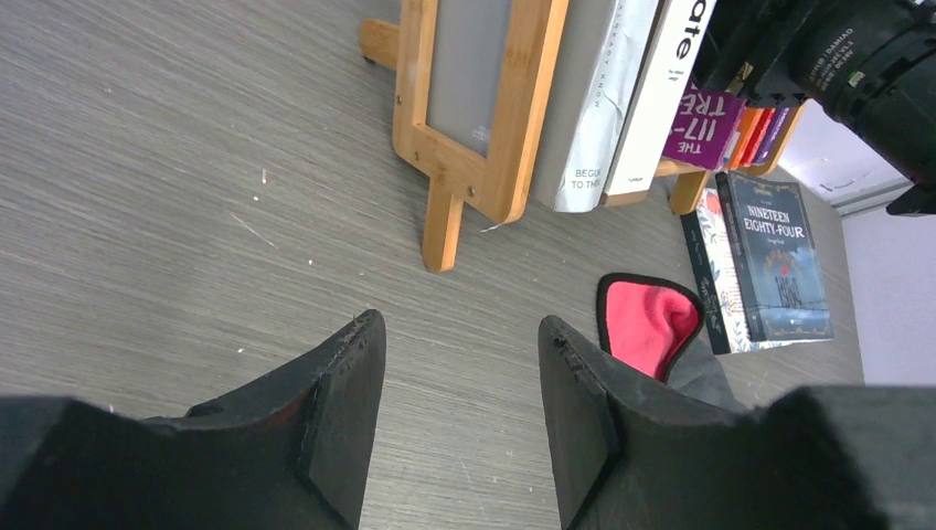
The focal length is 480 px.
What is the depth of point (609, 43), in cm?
23.7
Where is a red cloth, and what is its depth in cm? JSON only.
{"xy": [648, 309], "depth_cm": 48.4}
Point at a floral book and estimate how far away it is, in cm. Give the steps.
Location: (703, 223)
Endpoints: (687, 215), (754, 350)
Apparent size = √((754 − 687)² + (350 − 215)²) = 151 px
Real size ≈ 17.0 cm
Depth = focal length × real size ÷ apparent size = 480 × 17.0 ÷ 151 = 54.0 cm
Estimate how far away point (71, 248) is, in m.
0.262
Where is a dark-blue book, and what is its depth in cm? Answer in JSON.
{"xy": [775, 256], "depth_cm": 57.6}
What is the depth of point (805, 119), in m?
0.684
